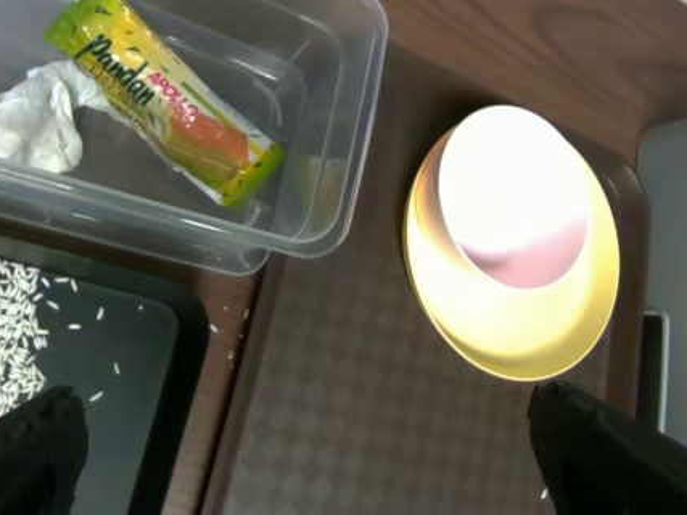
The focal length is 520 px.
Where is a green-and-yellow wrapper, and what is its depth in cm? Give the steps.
Pixel: (198, 134)
Endpoints: (69, 7), (257, 185)
Size in the image = sqrt((257 - 69)^2 + (185 - 7)^2) = 259 px
Actual size: about 13.3 cm
Depth = focal length * actual size / size in the image = 520 * 13.3 / 259 = 26.7 cm
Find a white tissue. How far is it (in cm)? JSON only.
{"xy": [23, 126], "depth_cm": 24.6}
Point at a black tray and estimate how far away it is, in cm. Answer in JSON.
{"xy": [148, 337], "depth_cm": 28.7}
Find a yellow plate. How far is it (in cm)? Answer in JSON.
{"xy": [520, 330], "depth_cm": 37.2}
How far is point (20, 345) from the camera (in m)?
0.263
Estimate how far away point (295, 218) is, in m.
0.272
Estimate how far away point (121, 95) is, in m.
0.276
